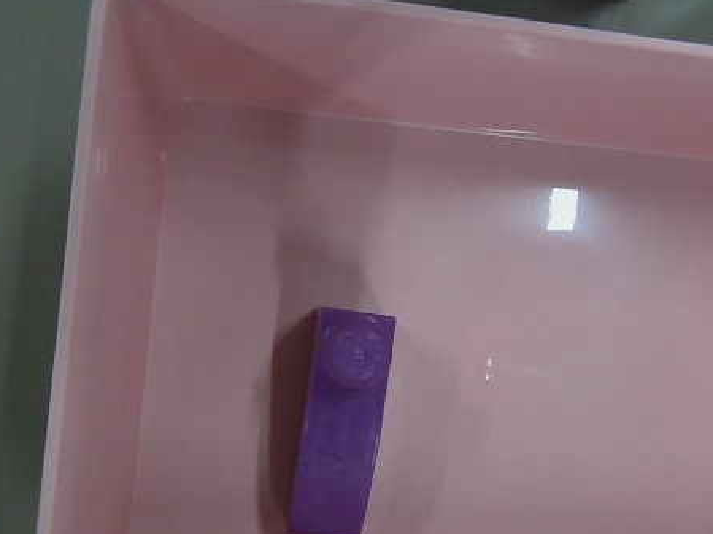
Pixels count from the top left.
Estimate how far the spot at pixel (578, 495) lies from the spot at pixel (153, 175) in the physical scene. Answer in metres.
0.26 m
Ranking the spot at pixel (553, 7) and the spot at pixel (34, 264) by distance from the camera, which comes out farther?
the spot at pixel (553, 7)
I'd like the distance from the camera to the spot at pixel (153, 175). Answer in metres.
0.32 m
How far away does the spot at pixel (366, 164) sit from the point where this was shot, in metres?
0.36 m
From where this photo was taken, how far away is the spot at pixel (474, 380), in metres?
0.36 m
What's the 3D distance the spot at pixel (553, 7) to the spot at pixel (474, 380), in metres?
0.21 m
